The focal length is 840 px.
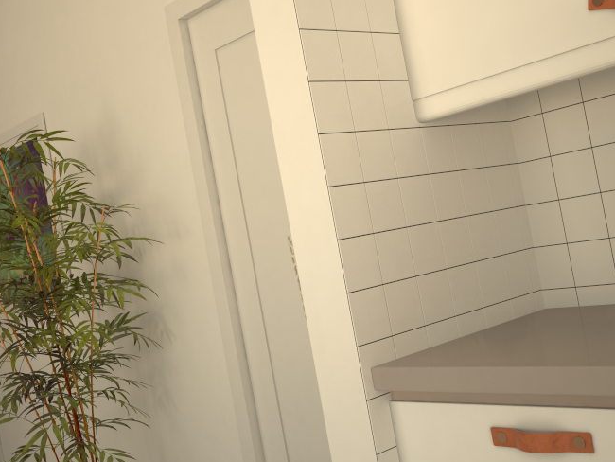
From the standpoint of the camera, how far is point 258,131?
2596mm

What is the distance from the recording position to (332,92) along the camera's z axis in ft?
5.05

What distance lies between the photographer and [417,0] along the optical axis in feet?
5.43

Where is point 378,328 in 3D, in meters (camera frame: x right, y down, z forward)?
(0.13, 0.18, 1.54)

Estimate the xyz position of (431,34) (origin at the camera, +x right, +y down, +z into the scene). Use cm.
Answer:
(24, -38, 164)

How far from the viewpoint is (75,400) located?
281 cm

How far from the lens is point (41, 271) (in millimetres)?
2684

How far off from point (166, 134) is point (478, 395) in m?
1.78

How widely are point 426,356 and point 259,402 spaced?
1310 millimetres

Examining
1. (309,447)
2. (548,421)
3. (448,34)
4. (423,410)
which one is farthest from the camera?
(309,447)

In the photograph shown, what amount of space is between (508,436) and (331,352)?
0.35 meters

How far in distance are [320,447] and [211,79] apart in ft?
3.99

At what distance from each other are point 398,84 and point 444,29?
136 millimetres

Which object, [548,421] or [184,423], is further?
[184,423]

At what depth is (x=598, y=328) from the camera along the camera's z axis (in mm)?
1529

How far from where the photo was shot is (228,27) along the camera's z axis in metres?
2.63

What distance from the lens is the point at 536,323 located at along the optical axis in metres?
1.71

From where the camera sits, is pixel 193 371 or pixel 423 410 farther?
pixel 193 371

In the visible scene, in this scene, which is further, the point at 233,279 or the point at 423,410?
the point at 233,279

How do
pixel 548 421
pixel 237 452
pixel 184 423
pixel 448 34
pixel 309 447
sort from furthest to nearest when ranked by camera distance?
pixel 184 423, pixel 237 452, pixel 309 447, pixel 448 34, pixel 548 421

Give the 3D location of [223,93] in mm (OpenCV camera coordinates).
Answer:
(-271, -445, 2696)

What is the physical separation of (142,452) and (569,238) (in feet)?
6.70

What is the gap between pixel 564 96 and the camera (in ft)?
5.98
